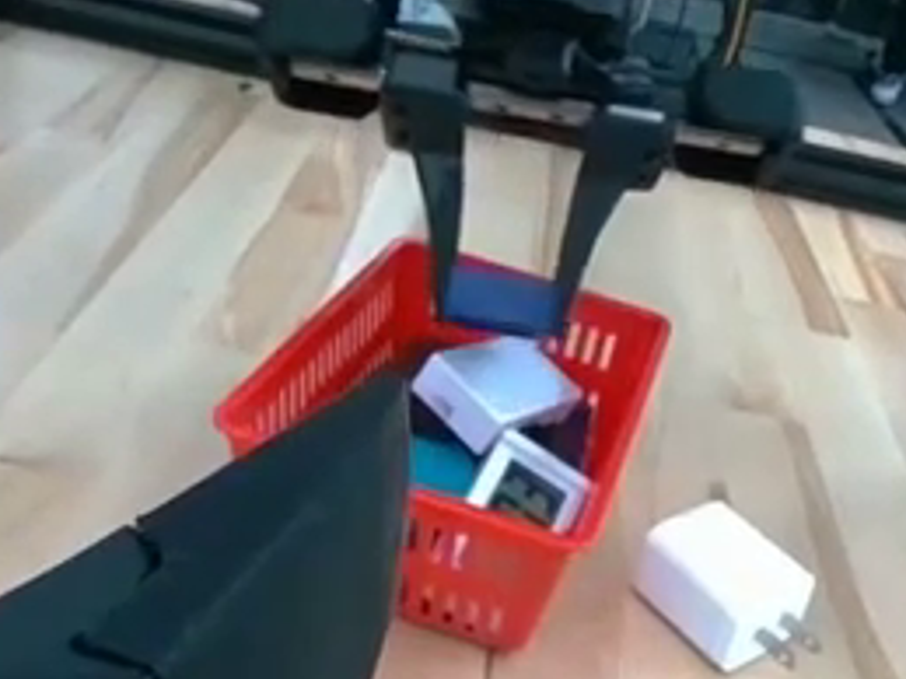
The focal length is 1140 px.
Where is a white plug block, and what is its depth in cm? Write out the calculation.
Position in the image: (725, 582)
Opposite edges: (661, 525), (789, 645)
Size in pixels = sqrt((789 - 661)**2 + (645 - 525)**2) = 175 px
True size ~ 5.6 cm
Depth = focal length * true size / size in pixels = 1140 * 5.6 / 175 = 36.5 cm
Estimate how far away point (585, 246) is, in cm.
39.0
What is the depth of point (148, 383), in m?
0.417
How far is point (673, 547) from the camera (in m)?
0.364
